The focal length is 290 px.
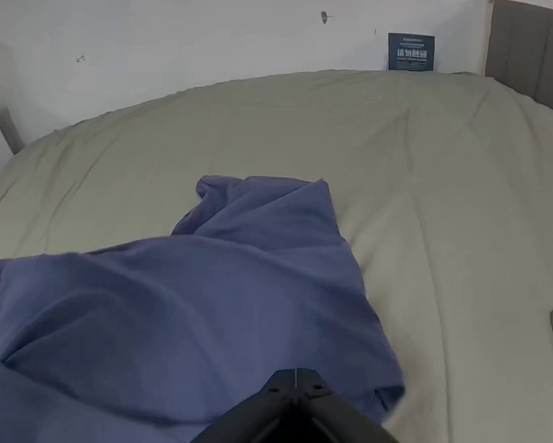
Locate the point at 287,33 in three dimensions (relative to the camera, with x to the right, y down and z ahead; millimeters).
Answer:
(29, -659, 875)

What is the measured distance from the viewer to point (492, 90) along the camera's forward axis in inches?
23.18

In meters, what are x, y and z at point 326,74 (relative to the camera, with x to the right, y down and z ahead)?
(0.148, -0.459, 0.814)

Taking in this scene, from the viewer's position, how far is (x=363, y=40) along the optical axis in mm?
865

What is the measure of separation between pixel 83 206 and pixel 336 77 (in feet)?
2.397

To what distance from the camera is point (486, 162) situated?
0.364 meters

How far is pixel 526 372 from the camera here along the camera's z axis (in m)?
0.160

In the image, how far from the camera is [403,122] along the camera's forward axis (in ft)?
1.585

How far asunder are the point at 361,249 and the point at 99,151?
0.682 meters

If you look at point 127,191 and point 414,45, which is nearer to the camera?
point 127,191

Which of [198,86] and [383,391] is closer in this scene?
[383,391]

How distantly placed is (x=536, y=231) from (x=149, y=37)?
1242mm

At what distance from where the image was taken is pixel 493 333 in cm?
19.4

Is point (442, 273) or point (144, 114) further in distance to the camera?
point (144, 114)

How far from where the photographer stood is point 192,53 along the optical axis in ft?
3.062

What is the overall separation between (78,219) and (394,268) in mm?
490

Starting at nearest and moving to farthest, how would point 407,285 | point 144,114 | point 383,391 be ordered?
point 383,391
point 407,285
point 144,114

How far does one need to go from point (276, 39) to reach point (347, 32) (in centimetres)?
24.8

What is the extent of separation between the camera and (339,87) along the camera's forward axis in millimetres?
679

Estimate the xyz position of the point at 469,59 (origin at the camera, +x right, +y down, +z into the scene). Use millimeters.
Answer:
(712, -642, 821)

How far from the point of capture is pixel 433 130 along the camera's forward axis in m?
0.448

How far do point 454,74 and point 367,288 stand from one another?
91.1 cm

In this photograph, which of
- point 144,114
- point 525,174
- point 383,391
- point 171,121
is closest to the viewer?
point 383,391
